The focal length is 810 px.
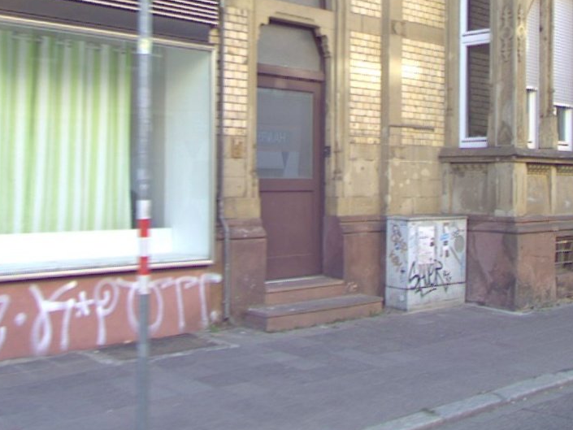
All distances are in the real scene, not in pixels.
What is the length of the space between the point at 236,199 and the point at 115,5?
7.37 ft

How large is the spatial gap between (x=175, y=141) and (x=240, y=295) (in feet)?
5.33

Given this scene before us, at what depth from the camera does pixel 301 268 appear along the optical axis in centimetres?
908

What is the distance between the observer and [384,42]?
31.4 feet

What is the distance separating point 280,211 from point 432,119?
8.33 feet

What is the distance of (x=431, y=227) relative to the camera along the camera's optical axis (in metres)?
9.45

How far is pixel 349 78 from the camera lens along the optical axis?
9192 millimetres

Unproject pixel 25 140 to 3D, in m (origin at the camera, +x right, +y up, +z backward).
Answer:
(-2.33, 0.64, -7.02)

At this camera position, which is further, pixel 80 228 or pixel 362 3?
pixel 362 3

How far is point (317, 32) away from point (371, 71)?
0.82 m

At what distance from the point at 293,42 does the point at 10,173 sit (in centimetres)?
420

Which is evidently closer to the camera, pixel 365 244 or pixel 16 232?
pixel 16 232

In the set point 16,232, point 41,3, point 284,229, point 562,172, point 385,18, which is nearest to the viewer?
point 41,3

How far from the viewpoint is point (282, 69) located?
28.7 feet

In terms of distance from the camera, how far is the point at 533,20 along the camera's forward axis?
10290 mm

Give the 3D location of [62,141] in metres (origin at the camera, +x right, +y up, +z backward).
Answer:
(-2.07, 0.65, -7.30)

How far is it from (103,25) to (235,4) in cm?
172

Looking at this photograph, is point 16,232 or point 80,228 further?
point 80,228

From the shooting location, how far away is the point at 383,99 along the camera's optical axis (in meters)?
9.65

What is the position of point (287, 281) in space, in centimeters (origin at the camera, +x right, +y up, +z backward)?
(0, -67, -858)

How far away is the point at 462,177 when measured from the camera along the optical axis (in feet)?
33.9

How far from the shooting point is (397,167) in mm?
9693

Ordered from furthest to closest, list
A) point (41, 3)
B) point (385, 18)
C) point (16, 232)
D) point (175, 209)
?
1. point (385, 18)
2. point (175, 209)
3. point (16, 232)
4. point (41, 3)
